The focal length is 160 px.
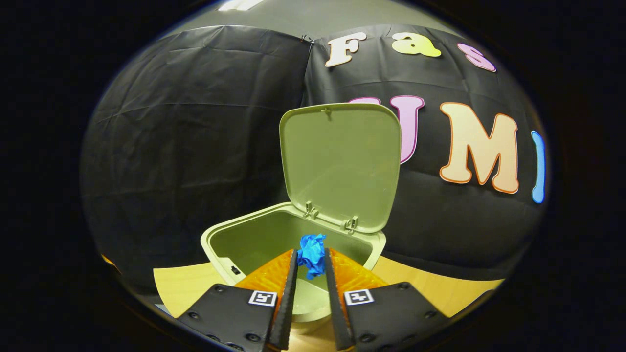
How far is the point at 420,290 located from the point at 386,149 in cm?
46.5

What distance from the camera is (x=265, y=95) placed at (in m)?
0.690

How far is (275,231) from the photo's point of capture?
0.291 m

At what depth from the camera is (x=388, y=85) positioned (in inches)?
16.95

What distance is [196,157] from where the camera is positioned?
0.613 metres

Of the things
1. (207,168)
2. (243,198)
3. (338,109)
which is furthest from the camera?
(243,198)

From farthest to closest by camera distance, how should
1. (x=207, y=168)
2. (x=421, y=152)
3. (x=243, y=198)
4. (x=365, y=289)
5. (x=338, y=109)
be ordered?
(x=243, y=198), (x=207, y=168), (x=421, y=152), (x=338, y=109), (x=365, y=289)

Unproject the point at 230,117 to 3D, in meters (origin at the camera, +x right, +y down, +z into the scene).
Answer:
(-0.376, -0.418, 0.659)

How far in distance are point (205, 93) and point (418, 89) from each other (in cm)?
92.4

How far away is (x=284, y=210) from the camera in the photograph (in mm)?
289

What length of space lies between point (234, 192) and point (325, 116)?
721 millimetres

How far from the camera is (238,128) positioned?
27.65 inches

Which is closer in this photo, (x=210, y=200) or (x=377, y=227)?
(x=377, y=227)

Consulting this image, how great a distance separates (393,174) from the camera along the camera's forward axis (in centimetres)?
16.1

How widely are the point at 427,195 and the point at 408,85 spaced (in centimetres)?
45.8

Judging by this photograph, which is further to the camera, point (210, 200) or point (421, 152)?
point (210, 200)

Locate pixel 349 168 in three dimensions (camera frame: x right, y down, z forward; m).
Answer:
(0.056, -0.034, 0.199)

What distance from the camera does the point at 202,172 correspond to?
25.51 inches

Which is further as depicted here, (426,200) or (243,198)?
(243,198)

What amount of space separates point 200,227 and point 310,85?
106.0cm

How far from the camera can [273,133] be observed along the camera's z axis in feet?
2.675

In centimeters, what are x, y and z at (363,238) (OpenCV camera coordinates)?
(8.1, 7.4, 20.7)

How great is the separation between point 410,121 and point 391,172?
44.5cm
